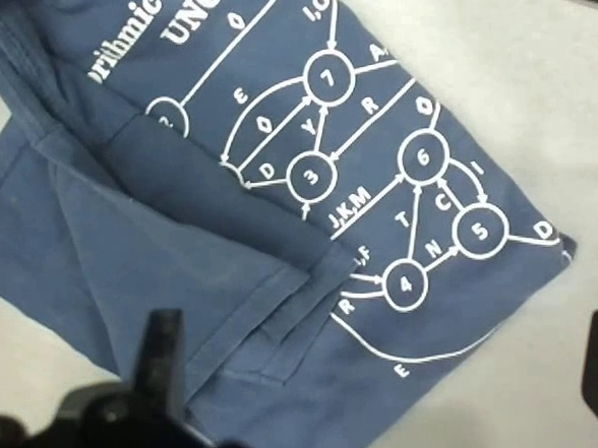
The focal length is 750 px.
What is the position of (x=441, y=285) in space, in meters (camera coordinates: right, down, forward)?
(0.077, 0.034, 0.415)

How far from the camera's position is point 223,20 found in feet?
1.27

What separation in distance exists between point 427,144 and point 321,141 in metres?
0.05

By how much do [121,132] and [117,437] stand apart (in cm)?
32.7

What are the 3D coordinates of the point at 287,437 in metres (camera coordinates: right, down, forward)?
(-0.008, 0.132, 0.458)

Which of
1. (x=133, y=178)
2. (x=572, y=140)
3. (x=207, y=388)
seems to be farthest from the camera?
(x=207, y=388)

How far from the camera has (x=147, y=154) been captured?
416mm

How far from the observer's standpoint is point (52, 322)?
464mm

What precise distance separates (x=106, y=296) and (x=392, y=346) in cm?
17.4

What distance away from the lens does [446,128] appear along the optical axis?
0.39 meters

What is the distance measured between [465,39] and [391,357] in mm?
179

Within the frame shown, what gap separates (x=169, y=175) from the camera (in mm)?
417

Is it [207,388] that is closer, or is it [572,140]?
[572,140]

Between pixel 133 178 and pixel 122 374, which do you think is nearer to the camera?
pixel 133 178

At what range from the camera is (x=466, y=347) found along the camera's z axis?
0.43m

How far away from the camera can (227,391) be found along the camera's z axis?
0.46 meters

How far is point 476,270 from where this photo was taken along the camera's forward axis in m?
0.41

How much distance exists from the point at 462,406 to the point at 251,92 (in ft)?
0.71

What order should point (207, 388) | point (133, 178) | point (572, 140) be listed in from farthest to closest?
point (207, 388), point (133, 178), point (572, 140)

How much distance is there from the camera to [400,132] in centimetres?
39.0

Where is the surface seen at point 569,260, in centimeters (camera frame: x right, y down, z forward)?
(13.9, 1.9, 40.1)

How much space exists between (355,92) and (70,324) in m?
0.23

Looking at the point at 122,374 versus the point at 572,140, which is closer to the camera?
the point at 572,140
